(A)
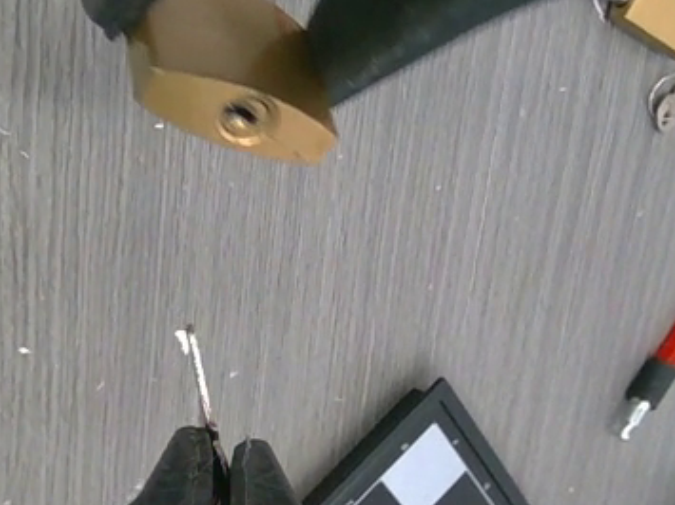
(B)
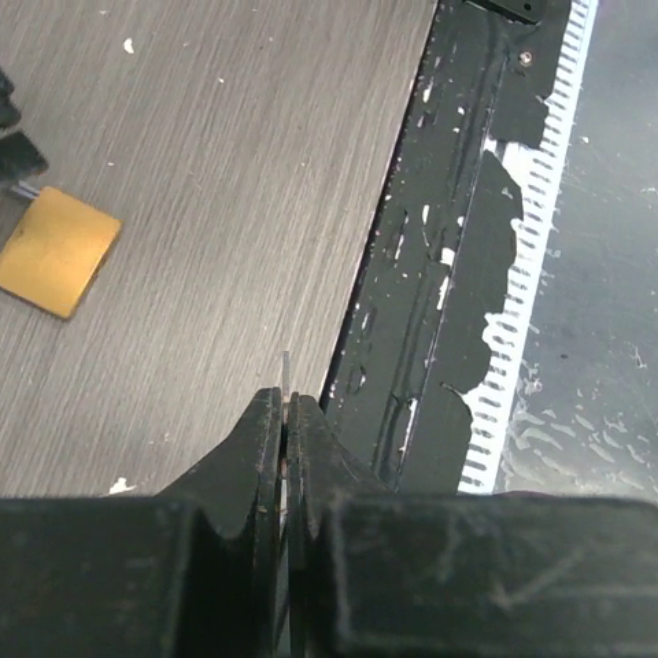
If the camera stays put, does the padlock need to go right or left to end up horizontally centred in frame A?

right

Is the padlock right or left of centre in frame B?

left

